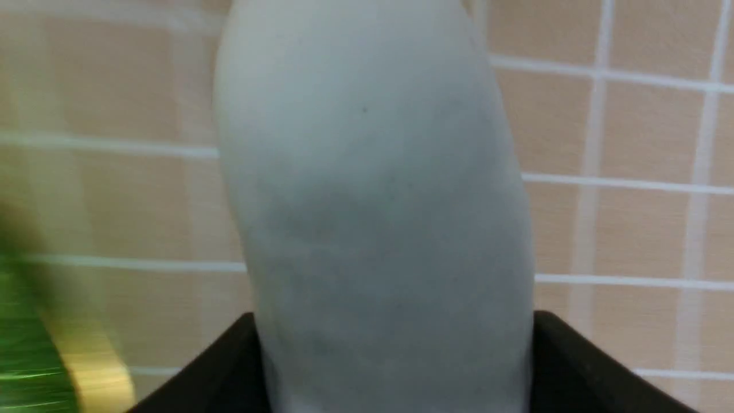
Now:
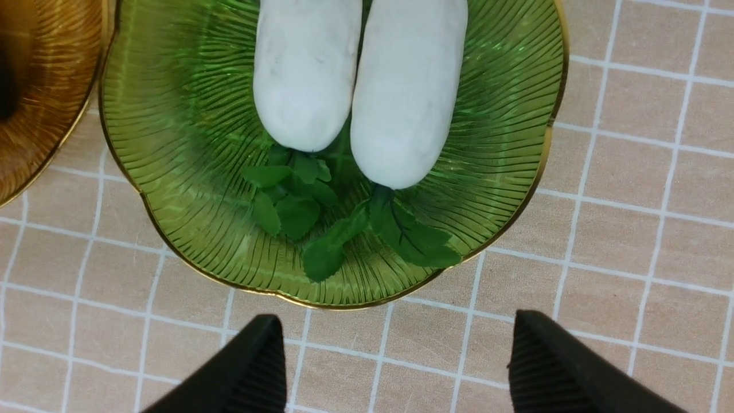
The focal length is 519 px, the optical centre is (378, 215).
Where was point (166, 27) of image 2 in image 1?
out of view
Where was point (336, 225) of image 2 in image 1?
out of view
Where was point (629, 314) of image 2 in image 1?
out of view
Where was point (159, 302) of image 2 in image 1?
out of view
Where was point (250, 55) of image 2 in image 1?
out of view
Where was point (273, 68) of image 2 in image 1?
out of view
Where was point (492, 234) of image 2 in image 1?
out of view
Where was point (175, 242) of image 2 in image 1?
out of view
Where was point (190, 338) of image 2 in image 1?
out of view
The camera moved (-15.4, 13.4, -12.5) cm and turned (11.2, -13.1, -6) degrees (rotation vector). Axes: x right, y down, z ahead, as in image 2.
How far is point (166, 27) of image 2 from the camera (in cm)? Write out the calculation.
In image 1: out of view, so can't triangulate
Estimated depth ≈ 31.2 cm
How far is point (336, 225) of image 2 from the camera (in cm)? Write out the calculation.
In image 1: out of view, so can't triangulate
Estimated depth ≈ 29.3 cm
